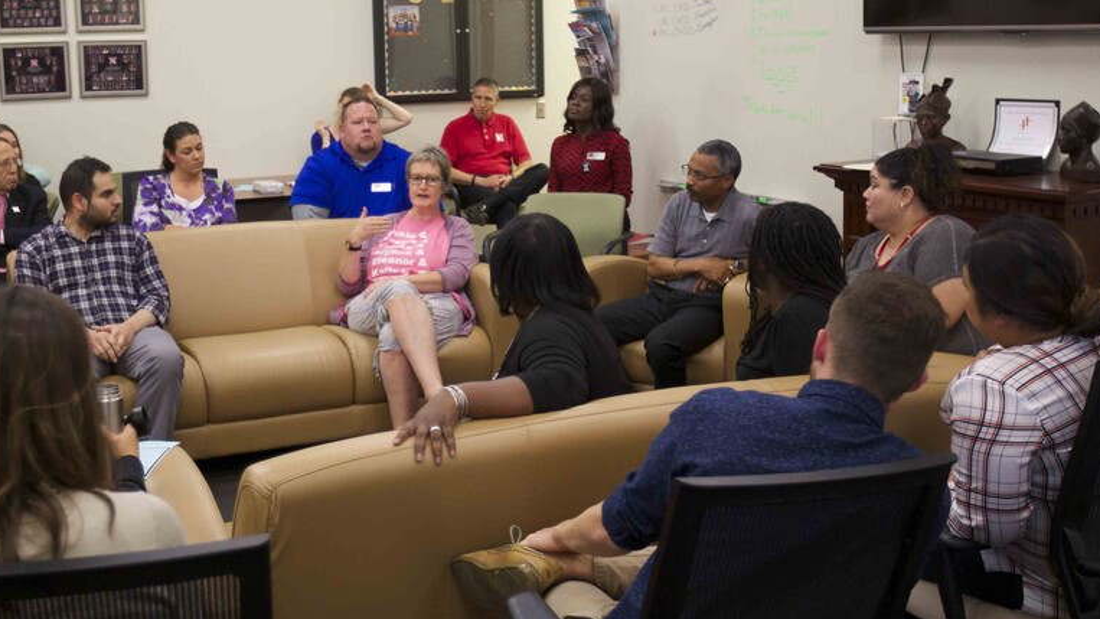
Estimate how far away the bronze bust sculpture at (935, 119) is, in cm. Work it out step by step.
Edge pixels: (951, 77), (951, 150)
Real span ≈ 27.9 cm
Span in the image = 150 - 77 = 73 px
Focal length ≈ 1230 px
Depth = focal length · real span / span in the image = 1230 · 27.9 / 73 = 470.1 cm
